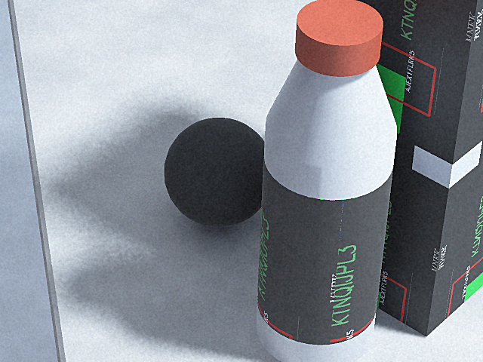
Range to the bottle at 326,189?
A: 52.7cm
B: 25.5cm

A

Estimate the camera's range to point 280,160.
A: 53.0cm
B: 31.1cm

A

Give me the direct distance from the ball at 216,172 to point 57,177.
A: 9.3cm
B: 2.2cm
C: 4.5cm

A

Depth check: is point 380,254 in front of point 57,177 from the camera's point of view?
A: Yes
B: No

A

